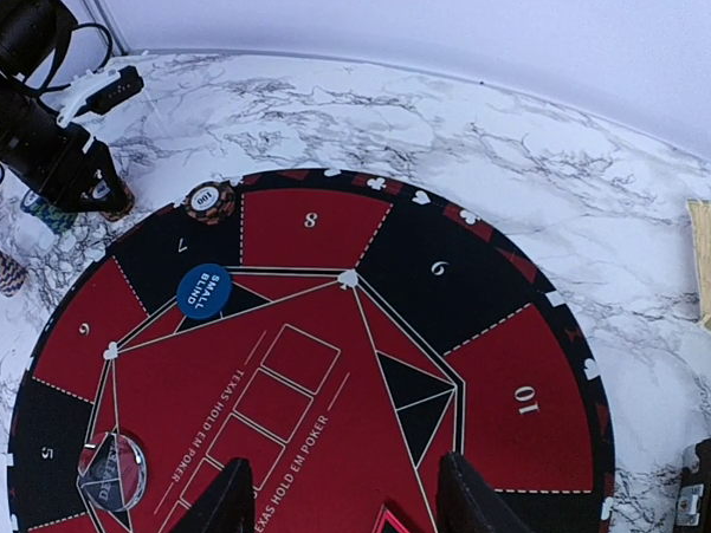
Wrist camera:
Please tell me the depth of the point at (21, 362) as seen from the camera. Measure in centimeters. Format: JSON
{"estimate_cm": 29.4}
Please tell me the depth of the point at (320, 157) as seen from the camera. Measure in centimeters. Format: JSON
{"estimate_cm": 37.3}
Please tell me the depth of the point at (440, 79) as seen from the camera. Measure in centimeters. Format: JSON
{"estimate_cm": 41.7}
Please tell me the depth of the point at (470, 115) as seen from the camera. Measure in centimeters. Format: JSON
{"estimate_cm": 38.5}
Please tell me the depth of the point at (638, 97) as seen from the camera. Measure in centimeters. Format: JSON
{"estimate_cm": 34.5}
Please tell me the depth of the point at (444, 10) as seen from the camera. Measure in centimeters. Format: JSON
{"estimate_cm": 37.4}
